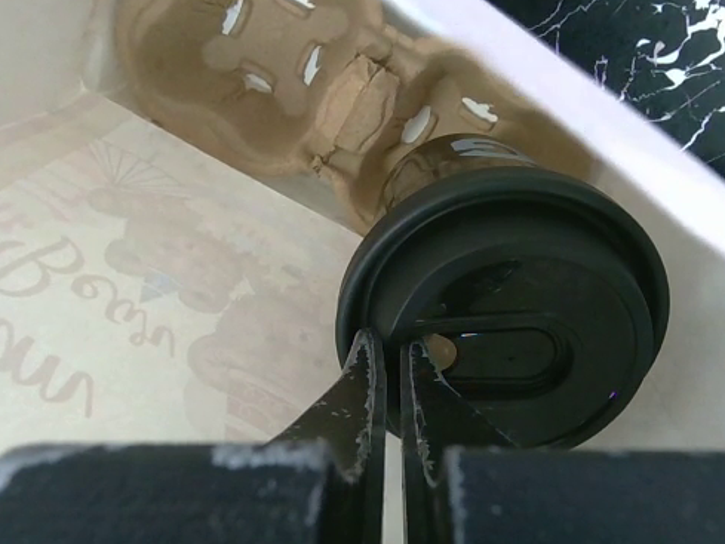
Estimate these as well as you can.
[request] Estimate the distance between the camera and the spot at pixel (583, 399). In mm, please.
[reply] 149 mm
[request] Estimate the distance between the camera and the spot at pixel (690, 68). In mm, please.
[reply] 272 mm
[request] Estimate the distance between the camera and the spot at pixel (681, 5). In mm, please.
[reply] 261 mm
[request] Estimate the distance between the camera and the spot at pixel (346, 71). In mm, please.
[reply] 258 mm
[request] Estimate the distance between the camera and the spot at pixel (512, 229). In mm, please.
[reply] 130 mm
